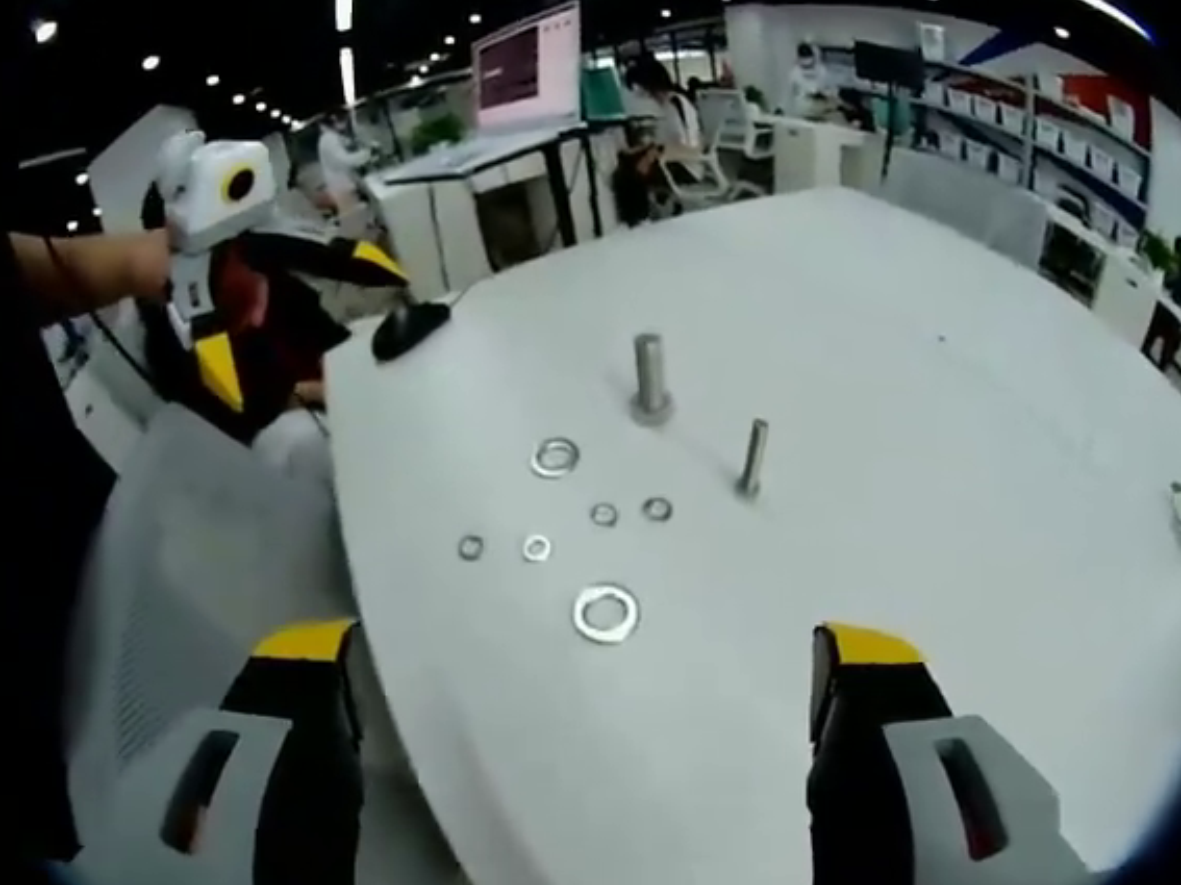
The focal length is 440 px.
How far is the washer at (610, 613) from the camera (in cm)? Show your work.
Actual size ≈ 3.5 cm
Edges: (573, 613), (638, 613)
Apparent size = 638 − 573 = 65 px
Distance = focal length × actual size ÷ apparent size = 440 × 3.5 ÷ 65 = 23.7 cm
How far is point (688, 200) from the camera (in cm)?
215.0
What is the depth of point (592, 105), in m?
1.374
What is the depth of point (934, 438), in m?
0.258
